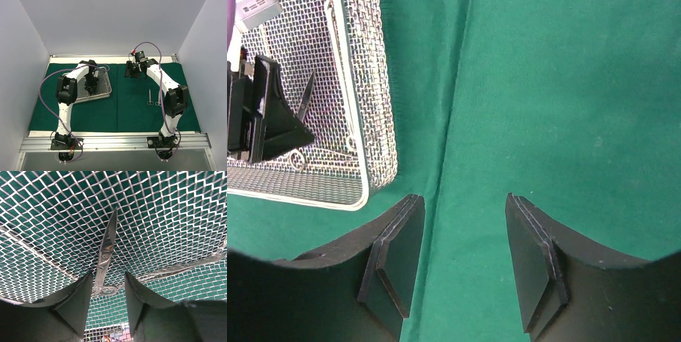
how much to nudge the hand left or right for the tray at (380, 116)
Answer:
left 7.8 centimetres
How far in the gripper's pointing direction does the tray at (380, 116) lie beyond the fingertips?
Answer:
13.2 centimetres
